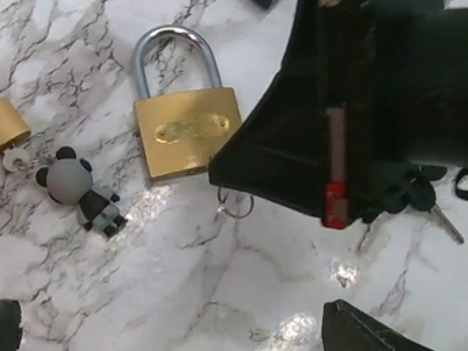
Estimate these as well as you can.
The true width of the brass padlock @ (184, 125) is 6 cm.
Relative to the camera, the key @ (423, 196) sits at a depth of 37 cm.
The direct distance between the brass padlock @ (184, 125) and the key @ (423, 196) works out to 17 cm.
